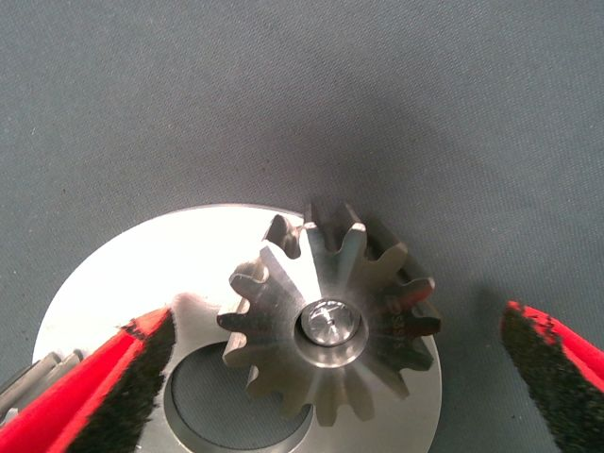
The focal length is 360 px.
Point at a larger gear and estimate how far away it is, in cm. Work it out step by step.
Position in the image: (330, 321)
Edge pixels: (253, 262), (400, 373)
Apparent size = √((400 − 253)² + (373 − 262)²) = 184 px
Real size ≈ 4.2 cm
Depth = focal length × real size / apparent size = 360 × 4.2 / 184 = 8.2 cm
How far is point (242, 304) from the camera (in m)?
0.081
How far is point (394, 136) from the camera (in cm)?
10.7
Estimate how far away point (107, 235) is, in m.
0.112
